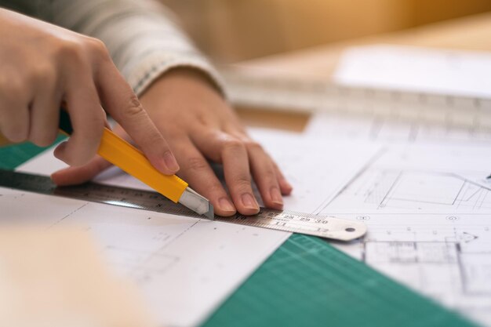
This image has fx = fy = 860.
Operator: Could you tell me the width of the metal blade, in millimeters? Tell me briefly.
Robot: 10 mm
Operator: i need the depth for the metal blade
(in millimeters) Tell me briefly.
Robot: 511 mm from the camera.
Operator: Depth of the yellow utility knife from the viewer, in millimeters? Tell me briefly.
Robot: It's 505 mm away.
